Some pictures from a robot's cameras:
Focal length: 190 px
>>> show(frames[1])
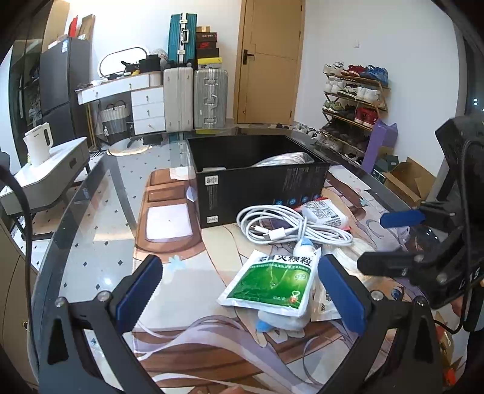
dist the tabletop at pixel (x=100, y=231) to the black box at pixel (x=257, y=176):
22.1 centimeters
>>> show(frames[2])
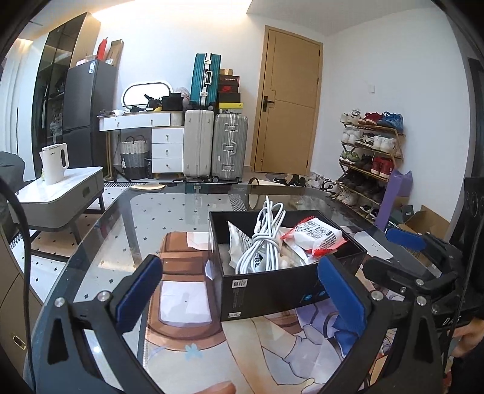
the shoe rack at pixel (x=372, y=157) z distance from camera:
141.6 centimeters
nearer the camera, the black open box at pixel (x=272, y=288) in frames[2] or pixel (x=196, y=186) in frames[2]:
The black open box at pixel (x=272, y=288) in frames[2]
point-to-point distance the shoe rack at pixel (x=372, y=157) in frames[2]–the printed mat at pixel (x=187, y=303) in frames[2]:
187.7 centimeters
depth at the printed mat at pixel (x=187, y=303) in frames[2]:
18.5 centimeters
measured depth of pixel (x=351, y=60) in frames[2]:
147.2 centimeters
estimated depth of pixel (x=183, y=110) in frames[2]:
172.3 centimeters
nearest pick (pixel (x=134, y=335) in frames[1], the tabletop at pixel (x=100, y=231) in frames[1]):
Pixel (x=134, y=335) in frames[1]
